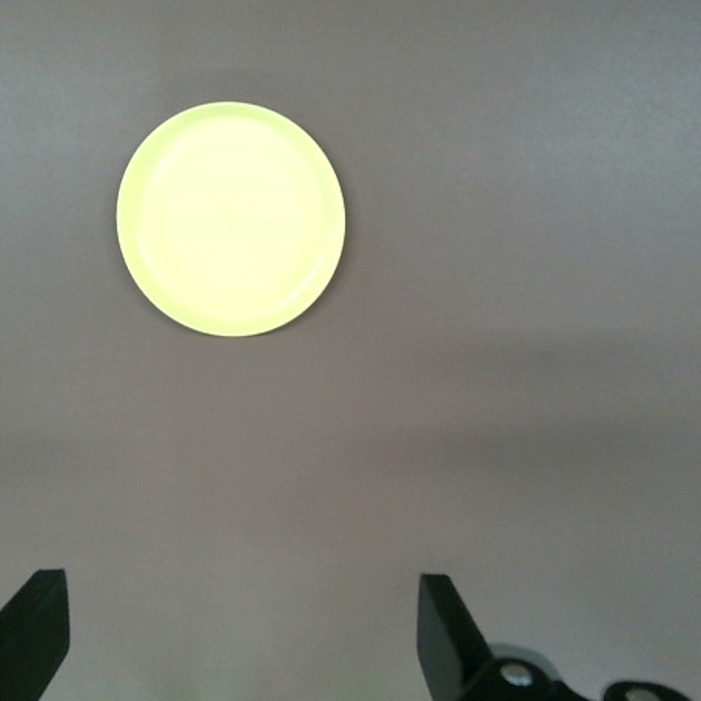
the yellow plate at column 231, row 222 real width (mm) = 185
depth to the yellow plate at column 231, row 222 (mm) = 497
